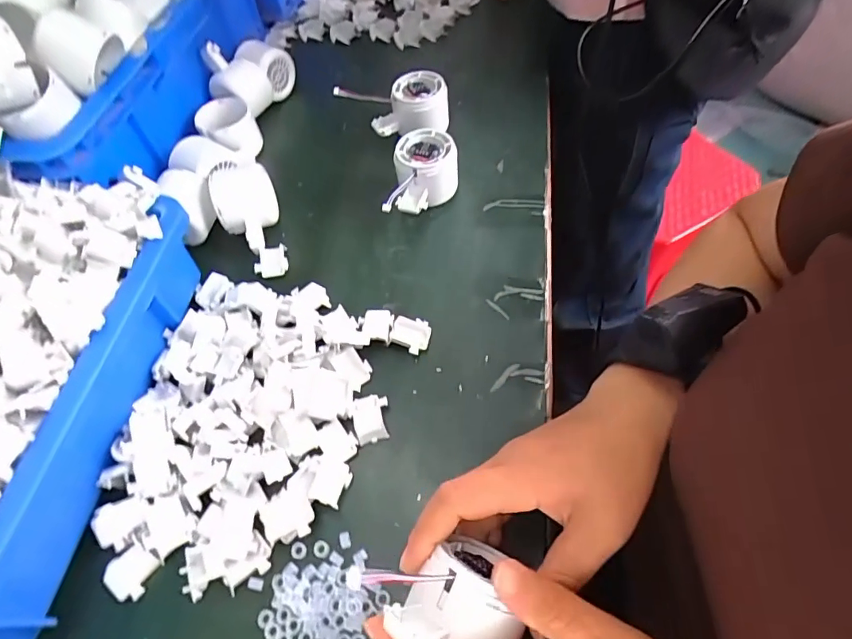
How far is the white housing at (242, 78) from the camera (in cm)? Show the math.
Edges: (204, 62), (294, 62)
Actual size ≈ 10.5 cm
Size in the image = 294 − 204 = 90 px
Focal length ≈ 470 px
Distance = focal length × actual size ÷ size in the image = 470 × 10.5 ÷ 90 = 54.8 cm
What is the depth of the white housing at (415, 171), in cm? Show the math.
Edges: (419, 128), (419, 213)
Actual size ≈ 8.1 cm
Size in the image = 213 − 128 = 85 px
Distance = focal length × actual size ÷ size in the image = 470 × 8.1 ÷ 85 = 44.8 cm
